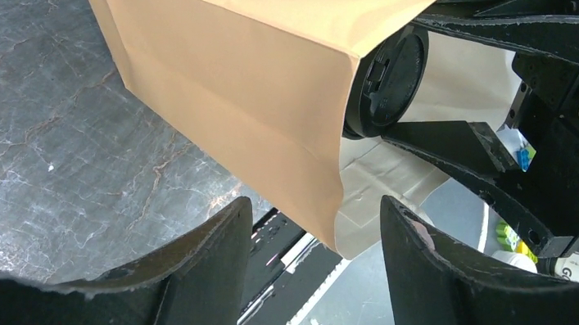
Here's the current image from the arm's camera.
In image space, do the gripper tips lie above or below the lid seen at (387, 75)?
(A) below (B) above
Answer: (A)
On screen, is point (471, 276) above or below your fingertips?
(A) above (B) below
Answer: (B)
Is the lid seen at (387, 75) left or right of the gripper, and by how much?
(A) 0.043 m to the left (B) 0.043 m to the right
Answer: (B)
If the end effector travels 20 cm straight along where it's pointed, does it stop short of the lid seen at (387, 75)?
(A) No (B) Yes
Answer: (A)
